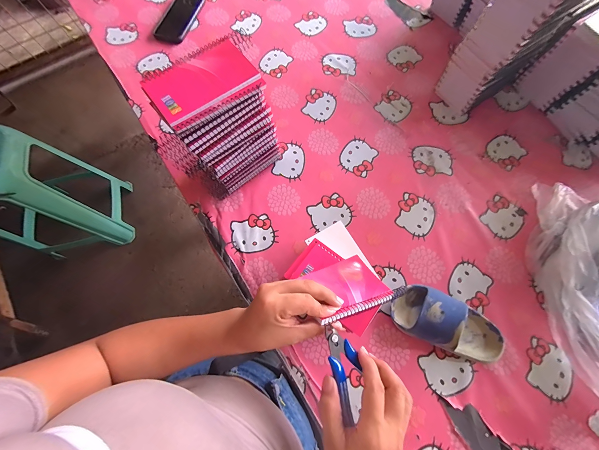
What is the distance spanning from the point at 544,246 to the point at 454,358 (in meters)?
0.250

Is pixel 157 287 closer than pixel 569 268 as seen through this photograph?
No

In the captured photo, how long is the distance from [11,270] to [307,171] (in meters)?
1.556

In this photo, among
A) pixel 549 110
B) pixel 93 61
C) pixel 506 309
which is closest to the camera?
pixel 506 309

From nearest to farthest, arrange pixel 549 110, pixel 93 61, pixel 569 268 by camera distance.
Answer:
pixel 569 268
pixel 549 110
pixel 93 61

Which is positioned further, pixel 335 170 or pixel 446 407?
pixel 335 170

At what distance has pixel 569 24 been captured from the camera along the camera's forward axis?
0.468m

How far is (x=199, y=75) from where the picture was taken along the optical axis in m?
0.320

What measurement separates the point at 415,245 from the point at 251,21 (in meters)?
0.694

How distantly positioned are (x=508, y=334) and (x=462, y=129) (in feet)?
1.357

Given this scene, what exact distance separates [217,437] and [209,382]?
0.108 m

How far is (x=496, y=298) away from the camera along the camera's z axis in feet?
1.469

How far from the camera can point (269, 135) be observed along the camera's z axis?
0.448 meters

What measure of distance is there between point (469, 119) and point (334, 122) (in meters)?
0.300

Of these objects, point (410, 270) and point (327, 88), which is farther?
point (327, 88)

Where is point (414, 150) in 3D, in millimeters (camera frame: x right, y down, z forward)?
(244, -158, 538)

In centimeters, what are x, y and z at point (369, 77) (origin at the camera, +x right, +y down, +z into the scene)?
(16.7, -35.2, 60.3)

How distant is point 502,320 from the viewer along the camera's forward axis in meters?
0.432

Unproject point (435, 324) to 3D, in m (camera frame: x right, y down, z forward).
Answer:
(0.206, 0.151, 0.384)

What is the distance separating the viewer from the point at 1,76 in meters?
1.044

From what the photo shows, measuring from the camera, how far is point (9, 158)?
88.6 centimetres

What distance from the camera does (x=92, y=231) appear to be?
3.985ft

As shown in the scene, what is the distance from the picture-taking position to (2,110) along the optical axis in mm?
1078
